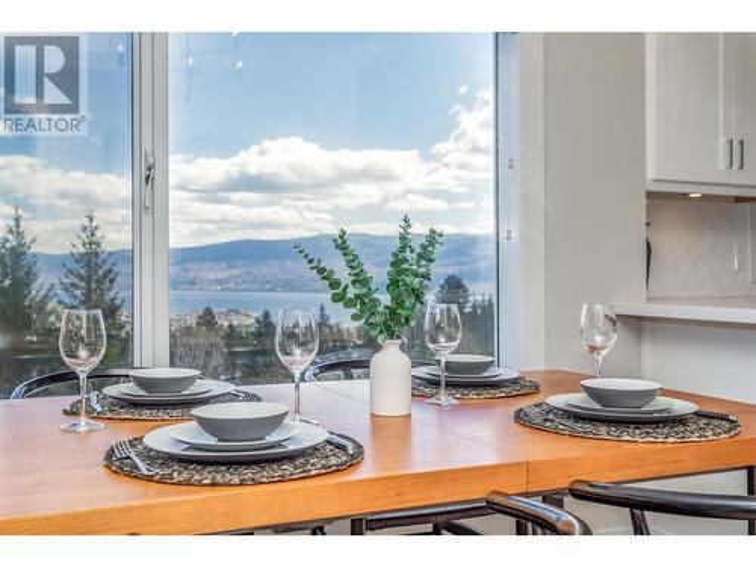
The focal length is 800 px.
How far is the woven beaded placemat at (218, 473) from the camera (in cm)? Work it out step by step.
Endpoints: (104, 463), (364, 457)
True size ~ 32.9 cm
Size in the image = sqrt((364 - 104)**2 + (463 - 457)**2) = 260 px
Depth = focal length * true size / size in the image = 800 * 32.9 / 260 = 101.2 cm
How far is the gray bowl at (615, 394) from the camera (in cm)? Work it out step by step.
Endpoints: (580, 386), (662, 388)
True size ~ 13.9 cm
Size in the image = sqrt((662 - 580)**2 + (388 - 386)**2) = 82 px
Depth = focal length * true size / size in the image = 800 * 13.9 / 82 = 135.6 cm
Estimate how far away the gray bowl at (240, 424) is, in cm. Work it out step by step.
Endpoints: (191, 414), (289, 412)
True size ~ 13.1 cm
Size in the image = sqrt((289 - 191)**2 + (414 - 412)**2) = 98 px
Depth = focal length * true size / size in the image = 800 * 13.1 / 98 = 106.9 cm
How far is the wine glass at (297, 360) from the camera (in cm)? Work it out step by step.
Endpoints: (296, 309), (296, 421)
True size ~ 18.7 cm
Size in the image = 421 - 309 = 112 px
Depth = focal length * true size / size in the image = 800 * 18.7 / 112 = 133.6 cm
